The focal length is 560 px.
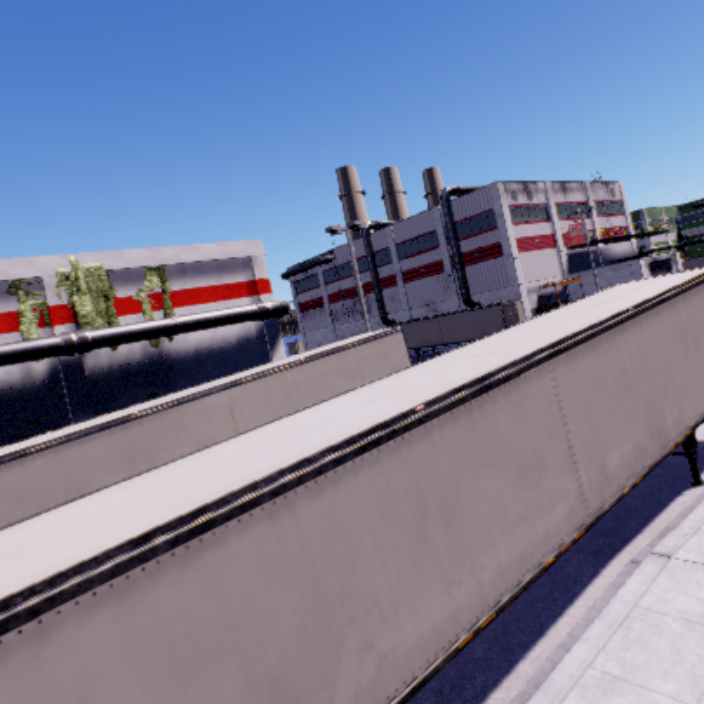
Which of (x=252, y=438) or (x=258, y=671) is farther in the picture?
(x=252, y=438)

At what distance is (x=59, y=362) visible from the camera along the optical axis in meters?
28.5

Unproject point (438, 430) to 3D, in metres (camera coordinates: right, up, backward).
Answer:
(1.08, -0.92, -6.75)

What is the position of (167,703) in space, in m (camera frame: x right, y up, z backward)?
(-1.43, -2.78, -4.83)

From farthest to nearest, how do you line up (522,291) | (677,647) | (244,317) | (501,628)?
1. (522,291)
2. (244,317)
3. (501,628)
4. (677,647)

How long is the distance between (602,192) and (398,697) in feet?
220

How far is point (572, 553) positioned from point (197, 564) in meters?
7.18

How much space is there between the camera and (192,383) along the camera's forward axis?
32.2 m

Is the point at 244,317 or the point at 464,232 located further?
the point at 464,232

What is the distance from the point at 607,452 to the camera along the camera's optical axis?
881 centimetres

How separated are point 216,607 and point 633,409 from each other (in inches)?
298

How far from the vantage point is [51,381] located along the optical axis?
93.3ft

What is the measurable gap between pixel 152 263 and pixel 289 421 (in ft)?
84.5

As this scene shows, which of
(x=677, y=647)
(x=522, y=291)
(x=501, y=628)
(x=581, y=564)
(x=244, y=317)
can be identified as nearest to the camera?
(x=677, y=647)

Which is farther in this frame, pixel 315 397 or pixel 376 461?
pixel 315 397

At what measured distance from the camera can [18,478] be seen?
14.8 metres

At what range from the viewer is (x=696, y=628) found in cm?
677

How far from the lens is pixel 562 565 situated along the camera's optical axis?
372 inches

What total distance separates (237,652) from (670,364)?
921 centimetres

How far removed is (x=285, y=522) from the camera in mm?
5525

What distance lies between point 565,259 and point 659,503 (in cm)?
4979

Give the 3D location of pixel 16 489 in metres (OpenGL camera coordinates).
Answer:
(-8.13, -3.28, -14.81)

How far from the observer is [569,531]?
316 inches
